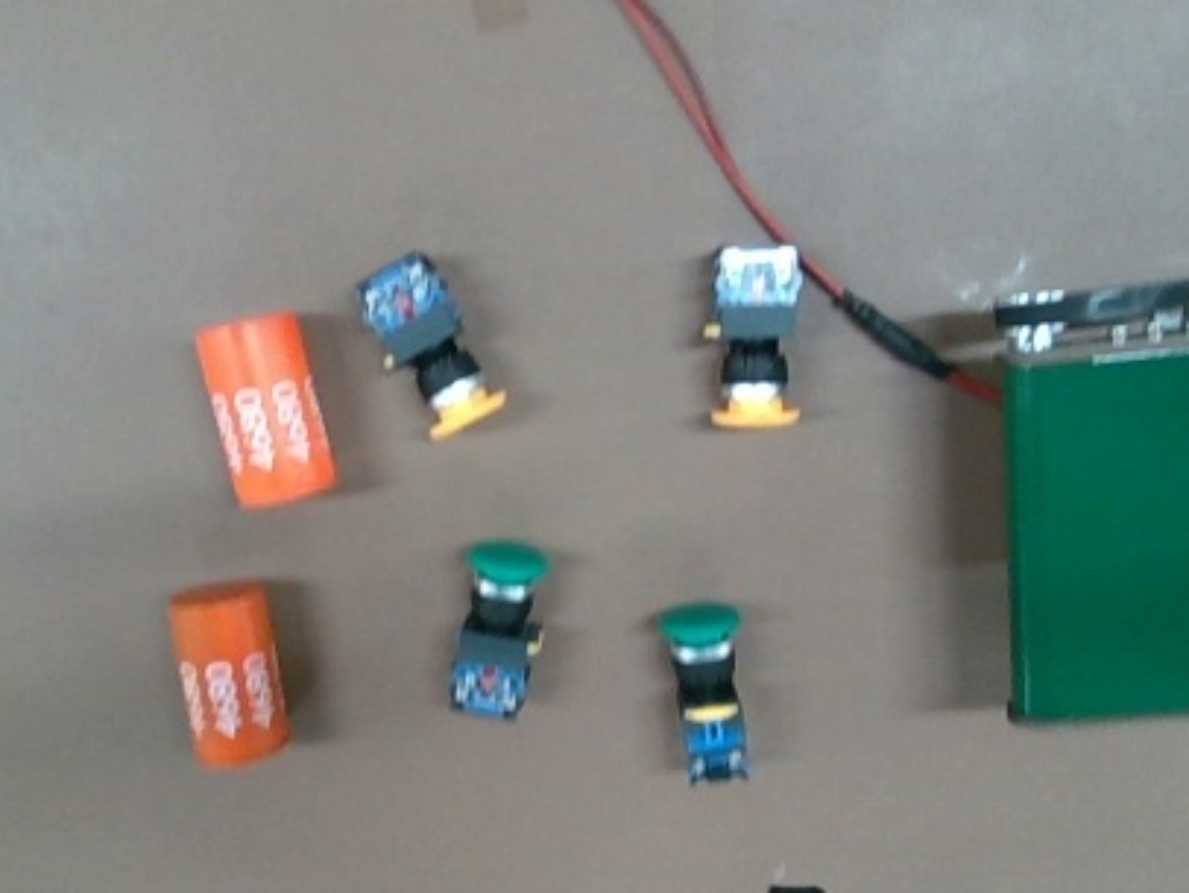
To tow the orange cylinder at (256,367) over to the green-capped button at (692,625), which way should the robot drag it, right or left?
Right

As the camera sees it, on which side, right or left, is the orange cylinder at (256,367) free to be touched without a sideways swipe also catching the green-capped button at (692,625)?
Left

